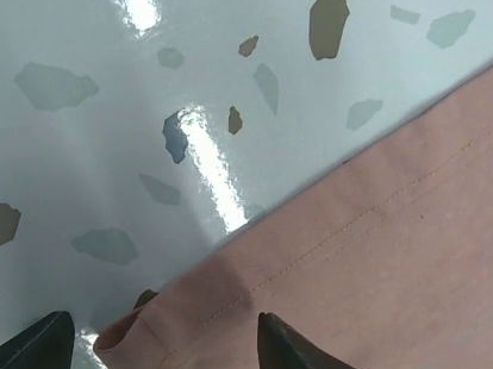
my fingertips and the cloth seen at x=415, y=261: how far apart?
Around 9.6 centimetres to the cloth seen at x=415, y=261.
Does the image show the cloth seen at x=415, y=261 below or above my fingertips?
In the image, the cloth seen at x=415, y=261 is above the fingertips.
